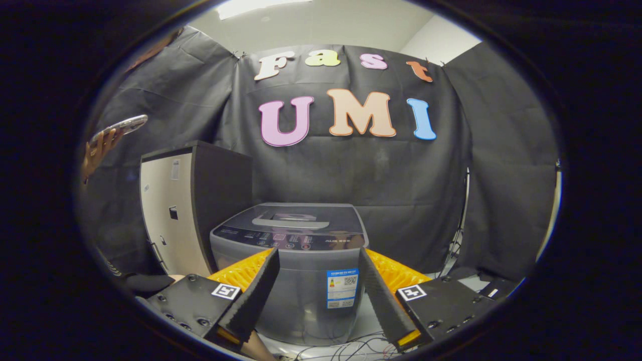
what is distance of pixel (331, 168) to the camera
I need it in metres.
0.748
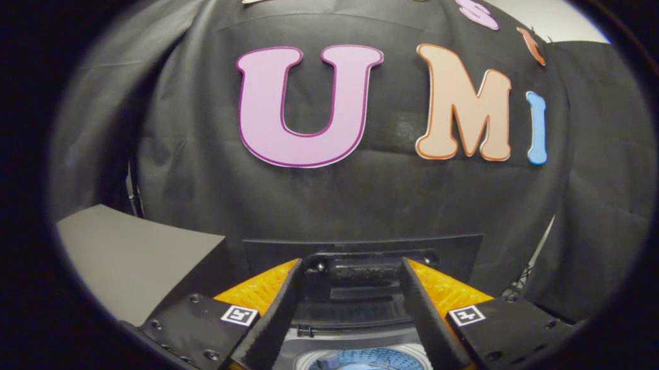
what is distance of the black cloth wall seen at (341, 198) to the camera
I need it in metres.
0.434
